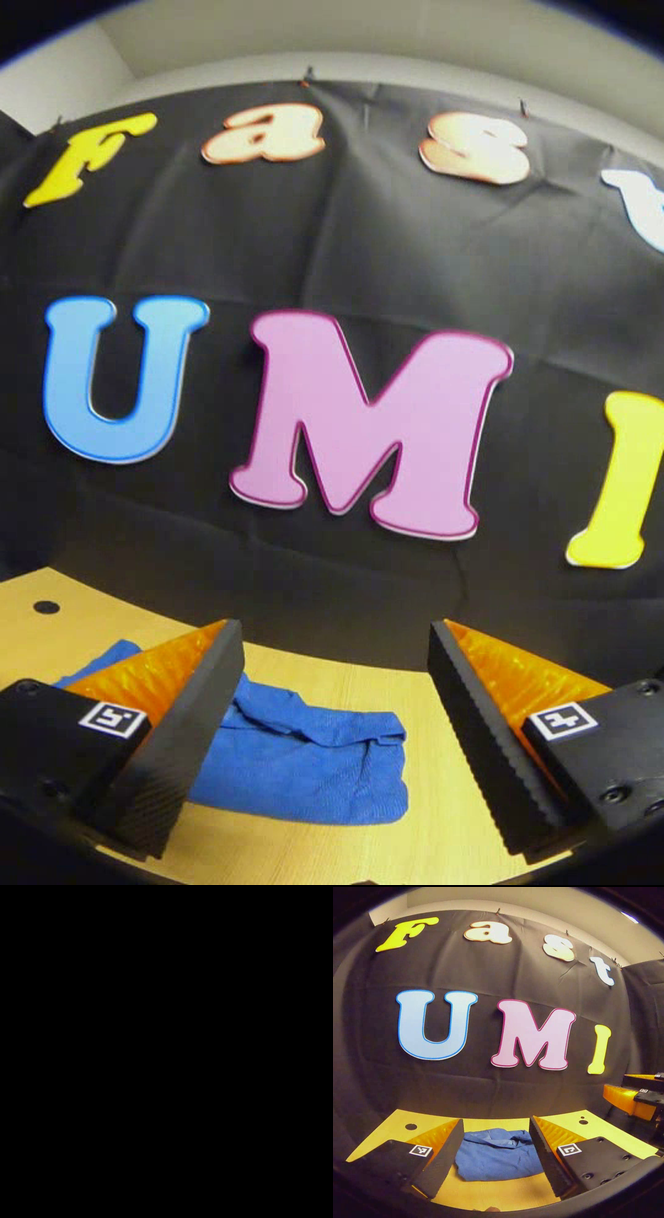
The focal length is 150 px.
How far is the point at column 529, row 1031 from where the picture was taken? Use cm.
56.6 cm
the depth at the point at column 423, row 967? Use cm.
45.2 cm
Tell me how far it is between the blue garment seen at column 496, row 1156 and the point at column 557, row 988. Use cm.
77.1 cm
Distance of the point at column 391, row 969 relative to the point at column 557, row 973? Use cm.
75.1 cm
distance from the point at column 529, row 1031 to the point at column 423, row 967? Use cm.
54.1 cm
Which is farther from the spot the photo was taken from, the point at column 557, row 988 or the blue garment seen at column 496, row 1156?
The point at column 557, row 988
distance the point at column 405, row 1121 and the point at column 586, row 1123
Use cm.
86.6 cm
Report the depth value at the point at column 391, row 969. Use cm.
42.1 cm
